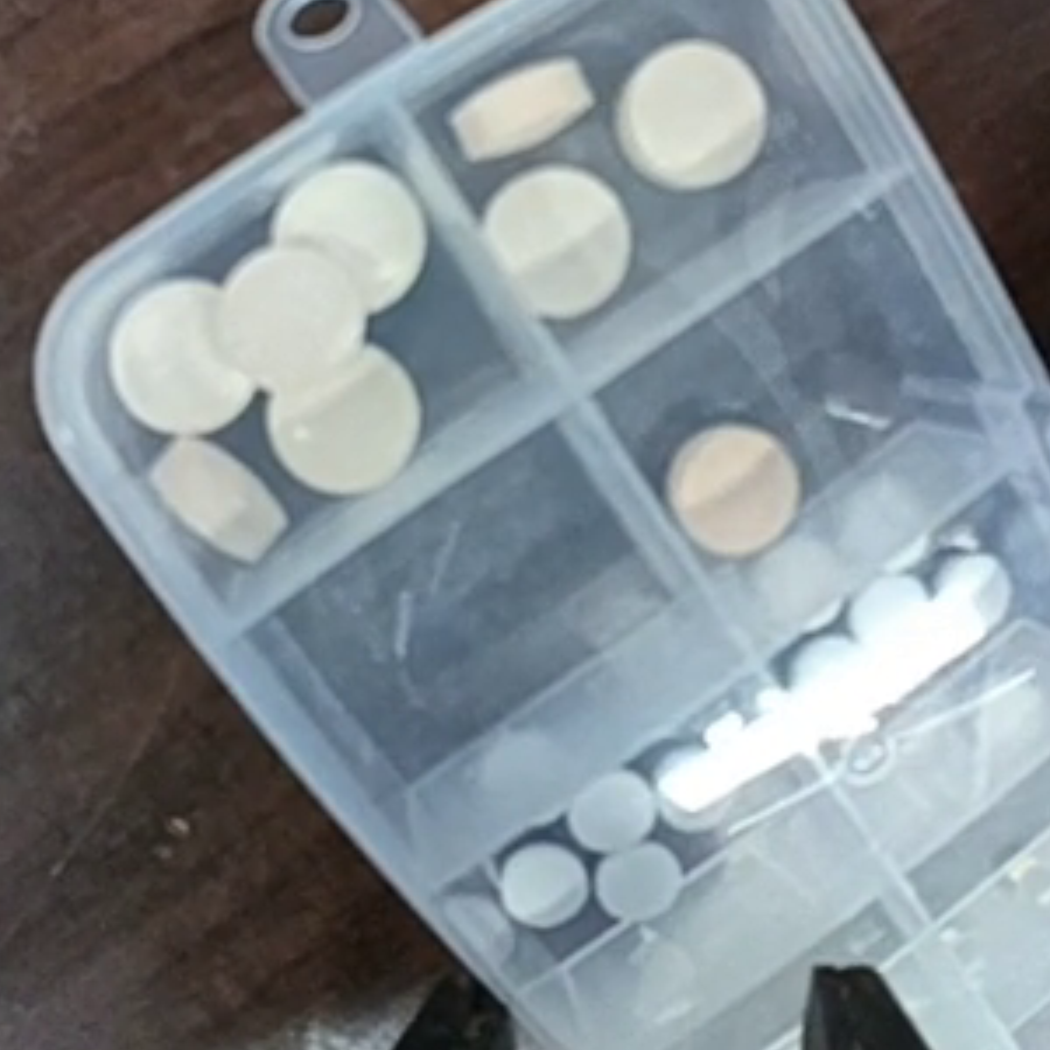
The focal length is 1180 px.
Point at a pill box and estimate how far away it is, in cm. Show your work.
Location: (659, 771)
Edges: (322, 799), (1039, 361)
Size in the image = sqrt((1039 - 322)**2 + (799 - 361)**2) = 840 px
True size ~ 6.8 cm
Depth = focal length * true size / size in the image = 1180 * 6.8 / 840 = 9.6 cm
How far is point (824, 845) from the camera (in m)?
0.099
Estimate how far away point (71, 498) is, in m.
0.092
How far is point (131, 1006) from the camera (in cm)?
9.7
